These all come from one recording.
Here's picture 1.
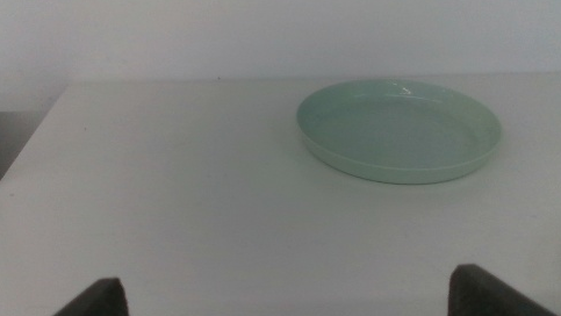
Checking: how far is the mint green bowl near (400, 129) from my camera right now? About 51.3 cm.
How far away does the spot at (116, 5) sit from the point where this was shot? About 58.5 cm.
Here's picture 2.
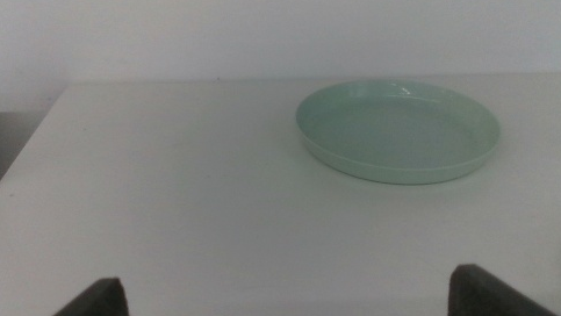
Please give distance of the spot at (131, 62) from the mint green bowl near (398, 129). About 31.8 cm.
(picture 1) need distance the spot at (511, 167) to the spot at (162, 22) About 39.5 cm.
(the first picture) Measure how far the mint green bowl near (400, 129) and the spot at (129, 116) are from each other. About 27.7 cm.
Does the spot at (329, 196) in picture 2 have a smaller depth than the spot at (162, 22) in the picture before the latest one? Yes.
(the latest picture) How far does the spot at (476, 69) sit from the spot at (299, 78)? About 21.3 cm.
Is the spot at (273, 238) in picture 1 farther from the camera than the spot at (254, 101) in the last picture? No.
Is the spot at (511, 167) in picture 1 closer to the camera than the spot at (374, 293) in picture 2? No.
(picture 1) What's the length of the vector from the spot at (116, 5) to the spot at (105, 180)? About 23.5 cm.
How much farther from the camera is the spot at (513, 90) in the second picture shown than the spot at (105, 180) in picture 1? 15.5 cm.
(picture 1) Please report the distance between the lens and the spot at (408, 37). About 61.4 cm.
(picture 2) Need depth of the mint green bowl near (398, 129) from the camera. About 51.4 cm.
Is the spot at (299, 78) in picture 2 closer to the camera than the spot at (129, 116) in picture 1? No.
